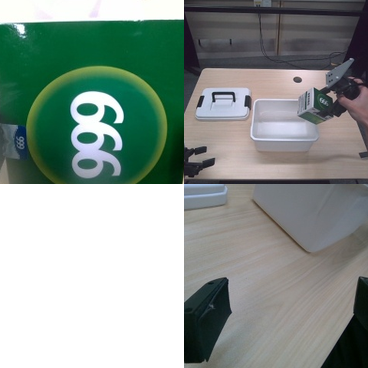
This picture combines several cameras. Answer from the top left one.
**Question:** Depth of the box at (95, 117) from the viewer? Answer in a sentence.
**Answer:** Its depth is about 3 inches.

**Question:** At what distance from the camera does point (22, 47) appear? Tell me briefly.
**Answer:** Approximately 3 inches.

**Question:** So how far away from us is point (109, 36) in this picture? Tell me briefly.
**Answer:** Roughly 3 inches.

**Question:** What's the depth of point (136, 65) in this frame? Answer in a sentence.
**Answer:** I'd say 3 inches.

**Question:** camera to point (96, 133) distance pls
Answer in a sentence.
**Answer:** I'd say 3 inches.

